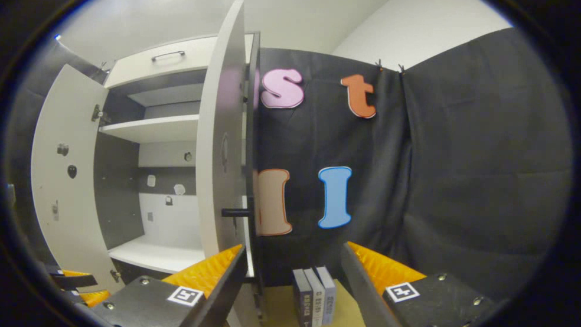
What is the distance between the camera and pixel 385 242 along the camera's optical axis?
2.081 feet

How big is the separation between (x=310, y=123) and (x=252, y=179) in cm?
43.5

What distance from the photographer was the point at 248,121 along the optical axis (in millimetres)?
350

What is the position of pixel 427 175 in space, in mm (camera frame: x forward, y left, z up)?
(572, -509, -48)

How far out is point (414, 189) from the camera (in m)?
0.62

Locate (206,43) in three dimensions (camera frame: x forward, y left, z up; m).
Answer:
(0.373, 0.223, 0.366)

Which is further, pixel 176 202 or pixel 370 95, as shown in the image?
pixel 370 95

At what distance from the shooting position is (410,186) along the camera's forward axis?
25.13 inches

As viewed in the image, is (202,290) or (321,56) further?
(321,56)

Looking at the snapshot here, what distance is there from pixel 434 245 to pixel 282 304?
575 mm

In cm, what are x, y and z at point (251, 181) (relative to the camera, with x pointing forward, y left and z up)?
(33.5, 7.1, -3.7)

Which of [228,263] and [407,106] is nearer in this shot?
[228,263]

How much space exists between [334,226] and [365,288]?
23.87 inches

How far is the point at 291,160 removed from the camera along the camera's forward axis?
2.186 ft

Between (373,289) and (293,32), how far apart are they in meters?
2.49

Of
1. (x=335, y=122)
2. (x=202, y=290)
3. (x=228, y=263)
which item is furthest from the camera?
(x=335, y=122)

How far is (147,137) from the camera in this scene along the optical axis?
0.47m

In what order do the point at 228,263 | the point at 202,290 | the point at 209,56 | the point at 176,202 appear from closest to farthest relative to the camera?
the point at 202,290 < the point at 228,263 < the point at 209,56 < the point at 176,202

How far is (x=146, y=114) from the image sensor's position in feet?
1.82

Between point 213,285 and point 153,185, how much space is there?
0.66m

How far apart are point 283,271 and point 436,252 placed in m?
0.57

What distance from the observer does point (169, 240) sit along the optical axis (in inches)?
21.55

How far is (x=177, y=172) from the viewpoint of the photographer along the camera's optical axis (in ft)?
1.95
